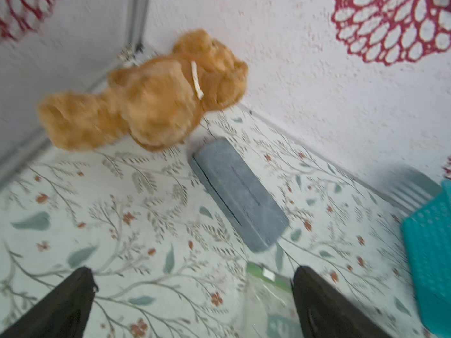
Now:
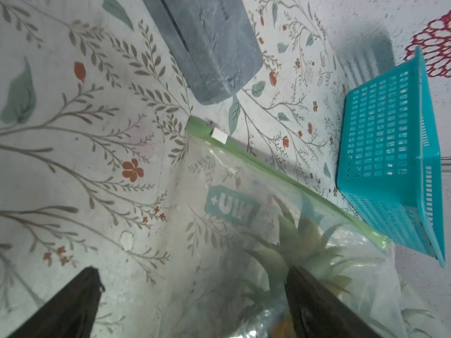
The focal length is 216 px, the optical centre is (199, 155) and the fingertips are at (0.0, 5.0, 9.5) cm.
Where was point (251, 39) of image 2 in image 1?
[278, 211]
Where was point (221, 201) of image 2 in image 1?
[279, 327]
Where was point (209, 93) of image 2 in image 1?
[256, 247]
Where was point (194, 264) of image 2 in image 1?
out of view
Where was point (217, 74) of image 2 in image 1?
[258, 237]
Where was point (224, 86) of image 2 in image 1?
[263, 243]
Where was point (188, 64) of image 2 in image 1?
[242, 231]
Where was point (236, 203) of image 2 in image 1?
[292, 331]
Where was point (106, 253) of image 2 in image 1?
out of view
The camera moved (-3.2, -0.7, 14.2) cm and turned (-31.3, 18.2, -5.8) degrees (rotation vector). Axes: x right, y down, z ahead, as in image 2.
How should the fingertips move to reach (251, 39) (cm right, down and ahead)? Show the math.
Same point in image 1: (278, 211)
Lens distortion: small, but non-square pixels can throw off triangulation
Depth by eye ~ 17.5 cm
Right of the camera ~ 4.3 cm
Down from the camera ~ -8.9 cm
Offset = (right, down, depth) - fingertips = (4.3, -8.9, 17.5) - (0.0, 5.0, 9.5) = (4.3, -13.9, 8.0) cm
Between the fingers? no
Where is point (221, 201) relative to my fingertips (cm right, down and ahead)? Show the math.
Same point in image 1: (279, 327)
Lens distortion: small, but non-square pixels can throw off triangulation
Depth by eye ~ 17.8 cm
Right of the camera ~ 1.8 cm
Down from the camera ~ 3.5 cm
Offset = (right, down, depth) - fingertips = (1.8, 3.5, 17.8) - (0.0, 5.0, 9.5) = (1.8, -1.5, 8.3) cm
Between the fingers? no
